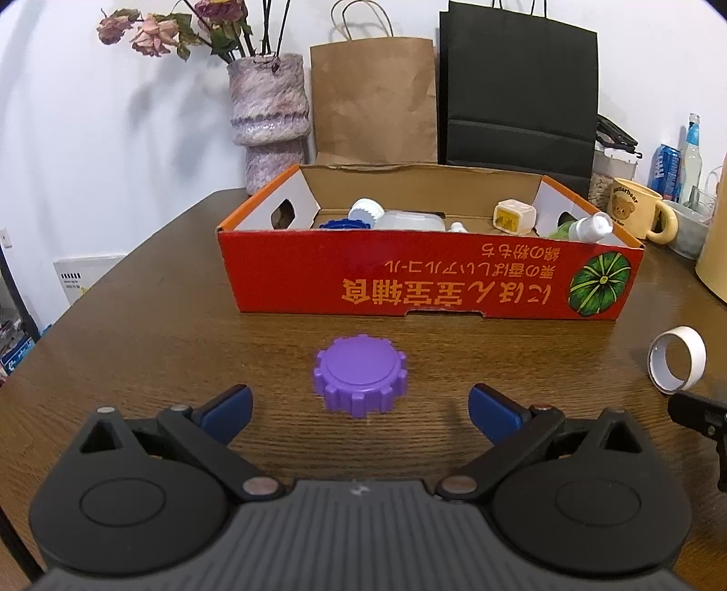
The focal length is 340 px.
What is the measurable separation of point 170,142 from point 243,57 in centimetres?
31.5

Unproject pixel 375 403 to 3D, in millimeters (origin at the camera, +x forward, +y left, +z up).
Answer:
(178, -8, -54)

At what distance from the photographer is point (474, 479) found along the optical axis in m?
0.061

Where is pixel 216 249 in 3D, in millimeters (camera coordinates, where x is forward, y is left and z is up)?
(375, 172, 64)

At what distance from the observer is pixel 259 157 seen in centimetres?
50.0

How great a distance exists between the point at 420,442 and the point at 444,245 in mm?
121

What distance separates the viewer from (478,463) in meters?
0.067

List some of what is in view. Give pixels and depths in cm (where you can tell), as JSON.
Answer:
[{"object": "small yellow-white container", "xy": [514, 217], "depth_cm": 36.9}, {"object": "clear jug", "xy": [400, 221]}]

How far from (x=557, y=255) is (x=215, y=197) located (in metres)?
0.569

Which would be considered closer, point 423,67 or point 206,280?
point 206,280

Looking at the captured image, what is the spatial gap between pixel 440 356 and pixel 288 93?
0.456m

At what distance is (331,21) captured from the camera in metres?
0.446

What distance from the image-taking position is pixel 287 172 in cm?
36.8

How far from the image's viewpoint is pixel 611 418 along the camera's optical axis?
0.253ft

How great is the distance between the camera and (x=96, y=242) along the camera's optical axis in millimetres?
755

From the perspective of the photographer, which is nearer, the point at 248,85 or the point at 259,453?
the point at 259,453

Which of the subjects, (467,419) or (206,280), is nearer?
(467,419)

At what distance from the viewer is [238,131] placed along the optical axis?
469mm
